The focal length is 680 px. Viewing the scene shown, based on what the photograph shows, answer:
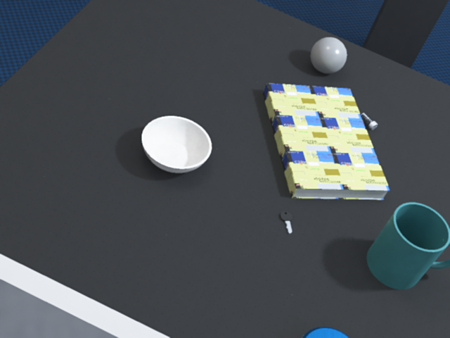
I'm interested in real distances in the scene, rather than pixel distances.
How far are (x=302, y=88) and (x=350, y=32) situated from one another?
156.2cm

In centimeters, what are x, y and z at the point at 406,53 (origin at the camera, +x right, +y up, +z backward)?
(56.3, 35.9, -211.3)

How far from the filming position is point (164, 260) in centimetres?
93.0

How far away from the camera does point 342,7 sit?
277.6 centimetres

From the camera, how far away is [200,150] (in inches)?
41.71

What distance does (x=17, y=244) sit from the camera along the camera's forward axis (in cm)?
89.4

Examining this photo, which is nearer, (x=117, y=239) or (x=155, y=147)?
(x=117, y=239)

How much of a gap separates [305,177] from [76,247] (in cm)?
36.8

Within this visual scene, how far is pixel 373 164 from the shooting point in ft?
3.66

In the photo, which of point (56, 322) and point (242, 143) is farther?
point (242, 143)

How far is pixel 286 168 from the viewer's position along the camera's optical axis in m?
1.08

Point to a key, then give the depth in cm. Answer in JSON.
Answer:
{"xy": [287, 220], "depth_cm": 102.4}

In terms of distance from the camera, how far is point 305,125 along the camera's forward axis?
3.736 feet

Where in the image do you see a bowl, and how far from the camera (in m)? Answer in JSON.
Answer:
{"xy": [176, 144], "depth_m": 1.072}

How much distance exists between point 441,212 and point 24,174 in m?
0.66

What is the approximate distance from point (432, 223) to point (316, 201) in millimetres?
179

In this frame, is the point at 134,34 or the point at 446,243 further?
the point at 134,34

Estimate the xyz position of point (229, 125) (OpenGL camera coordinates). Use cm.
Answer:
(0.8, 7.2, -113.3)

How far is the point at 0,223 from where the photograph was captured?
2.983ft
